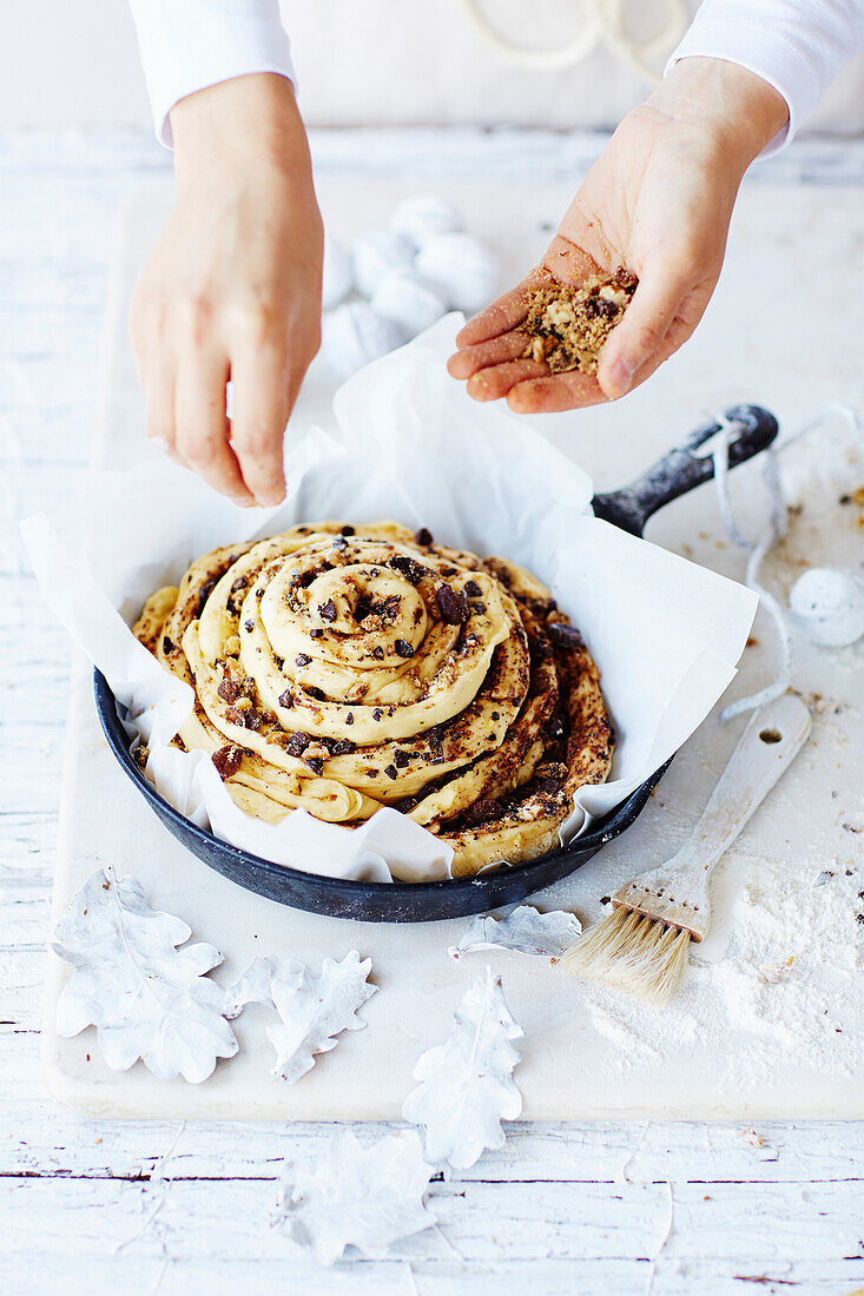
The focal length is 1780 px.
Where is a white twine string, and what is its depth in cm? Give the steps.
Location: (765, 539)
Edges: (752, 709), (771, 444)
Span in pixels = sqrt((771 - 752)**2 + (709 - 444)**2) = 266 px
True span ~ 14.3 cm
Depth = focal length * true span / span in pixels = 1780 * 14.3 / 266 = 95.7 cm
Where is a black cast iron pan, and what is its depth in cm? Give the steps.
Location: (505, 878)
Edges: (282, 904), (775, 431)
Span in pixels = sqrt((775 - 282)**2 + (904 - 431)**2) = 683 px
True span ~ 29.5 cm
Depth = focal length * true span / span in pixels = 1780 * 29.5 / 683 = 76.9 cm
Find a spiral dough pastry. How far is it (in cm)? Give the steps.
Location: (384, 686)
Edges: (146, 608), (609, 760)
Span in pixels = sqrt((609 - 146)**2 + (760 - 608)**2) = 487 px
True span ~ 21.7 cm
Depth = focal length * true span / span in pixels = 1780 * 21.7 / 487 = 79.3 cm
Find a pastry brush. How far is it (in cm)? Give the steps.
Location: (685, 878)
Edges: (609, 984), (799, 701)
Span in pixels = sqrt((799 - 609)**2 + (984 - 701)**2) = 341 px
True span ~ 15.3 cm
Depth = focal length * true span / span in pixels = 1780 * 15.3 / 341 = 79.9 cm
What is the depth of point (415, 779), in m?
0.773
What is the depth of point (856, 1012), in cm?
77.8
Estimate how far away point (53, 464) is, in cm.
102.8
